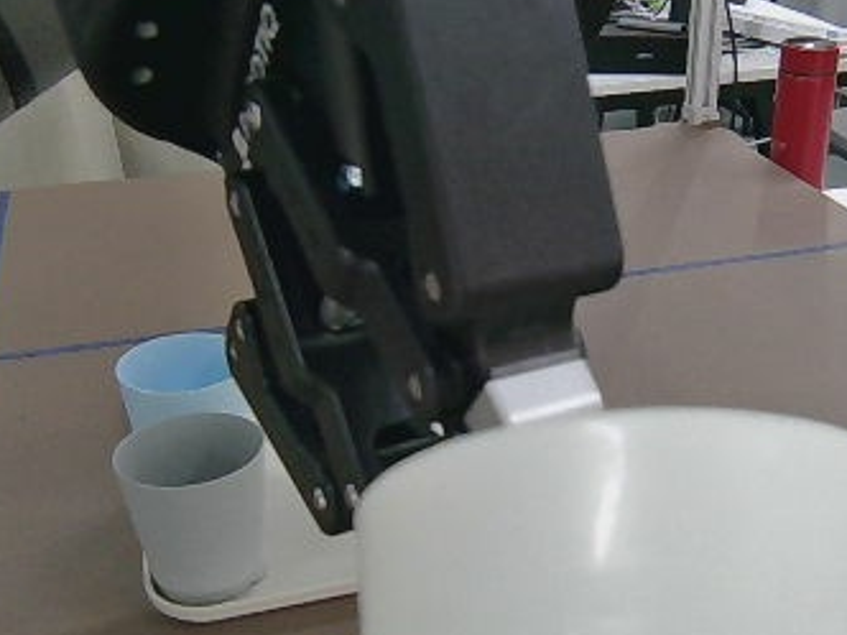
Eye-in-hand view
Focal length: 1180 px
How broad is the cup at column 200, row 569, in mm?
It's about 70 mm across.
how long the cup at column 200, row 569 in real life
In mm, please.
About 102 mm.
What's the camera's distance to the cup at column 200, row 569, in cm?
Estimated at 61.8 cm.
